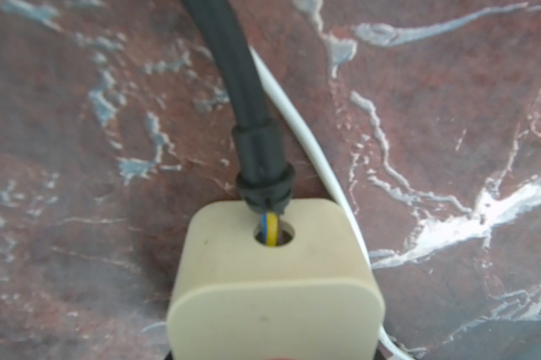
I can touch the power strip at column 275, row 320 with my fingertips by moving 0.1 centimetres to the right, 3.4 centimetres up and 2.1 centimetres back.
